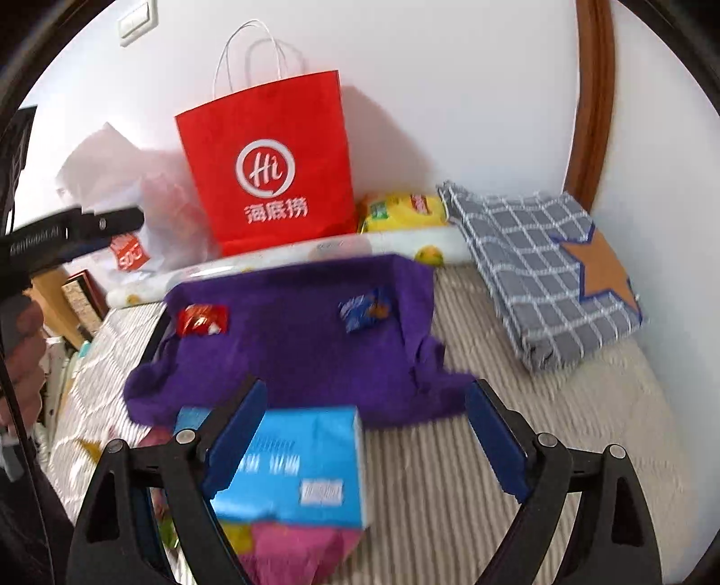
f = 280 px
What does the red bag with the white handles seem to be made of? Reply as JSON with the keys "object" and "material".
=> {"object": "red bag", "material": "paper"}
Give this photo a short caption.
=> Gripper above a cluttered striped surface
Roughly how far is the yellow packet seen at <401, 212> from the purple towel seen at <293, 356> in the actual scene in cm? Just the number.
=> 27.1
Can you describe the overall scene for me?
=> Black gripper jaws reach over a striped, cloth-covered surface in the corner of a room with pale walls. A purple cloth with two small wrapped items lies in the middle, near a blue box, a grey checked fabric item with a star, and a red carrier bag standing at the back. A hand and some black equipment show at the left edge.
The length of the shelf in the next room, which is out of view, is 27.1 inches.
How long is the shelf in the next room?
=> 27.1 inches
